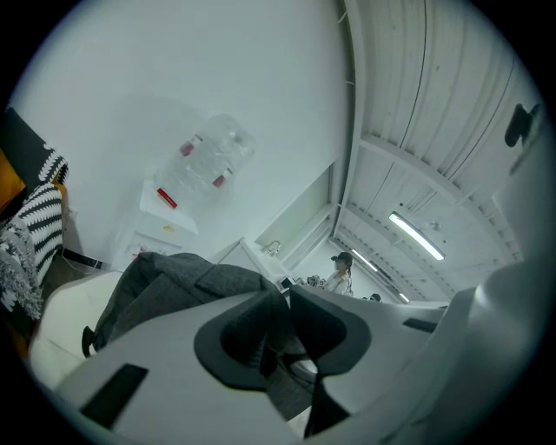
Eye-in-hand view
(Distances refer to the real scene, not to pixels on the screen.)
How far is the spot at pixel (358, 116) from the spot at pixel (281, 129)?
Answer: Roughly 1.02 meters
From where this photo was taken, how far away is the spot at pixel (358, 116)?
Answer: Roughly 1.06 meters
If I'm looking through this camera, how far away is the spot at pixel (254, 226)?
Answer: Roughly 1.31 meters
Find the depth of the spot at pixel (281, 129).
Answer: Roughly 0.81 meters
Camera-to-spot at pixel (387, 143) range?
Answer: Roughly 1.15 meters
